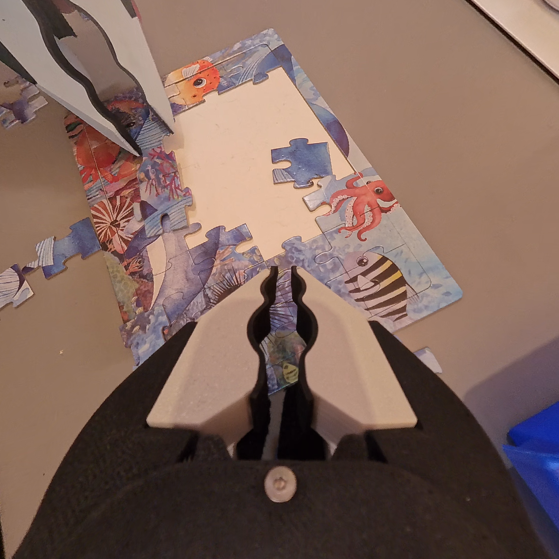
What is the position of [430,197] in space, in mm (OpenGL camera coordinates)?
(111, 59, -203)

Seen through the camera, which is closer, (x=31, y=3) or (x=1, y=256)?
(x=31, y=3)

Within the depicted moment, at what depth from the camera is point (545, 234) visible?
18.4 cm

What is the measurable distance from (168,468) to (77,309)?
7.85 inches

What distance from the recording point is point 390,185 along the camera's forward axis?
0.210 meters

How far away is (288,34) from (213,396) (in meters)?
0.336

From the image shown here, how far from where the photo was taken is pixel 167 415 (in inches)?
2.49

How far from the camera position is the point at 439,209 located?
7.83 inches

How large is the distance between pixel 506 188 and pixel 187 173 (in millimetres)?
242

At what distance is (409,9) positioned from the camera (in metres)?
0.270

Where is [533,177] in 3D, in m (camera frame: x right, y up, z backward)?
(0.183, 0.073, -0.200)

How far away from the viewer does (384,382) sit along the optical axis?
0.071m

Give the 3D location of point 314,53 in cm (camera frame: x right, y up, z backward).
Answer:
(3.2, 20.7, -26.4)

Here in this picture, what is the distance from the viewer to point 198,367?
76 mm

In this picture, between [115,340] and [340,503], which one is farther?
[115,340]

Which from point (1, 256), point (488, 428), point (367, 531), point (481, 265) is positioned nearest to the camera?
point (367, 531)

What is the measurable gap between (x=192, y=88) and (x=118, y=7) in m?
0.098

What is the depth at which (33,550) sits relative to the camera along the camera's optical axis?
0.042m

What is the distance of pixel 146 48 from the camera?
0.611 feet

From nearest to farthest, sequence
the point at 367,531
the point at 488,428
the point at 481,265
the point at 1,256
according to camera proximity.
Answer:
the point at 367,531 → the point at 488,428 → the point at 481,265 → the point at 1,256

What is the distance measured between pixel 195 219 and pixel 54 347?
0.446 ft

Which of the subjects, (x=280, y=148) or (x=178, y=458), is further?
(x=280, y=148)

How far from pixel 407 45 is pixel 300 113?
0.117m
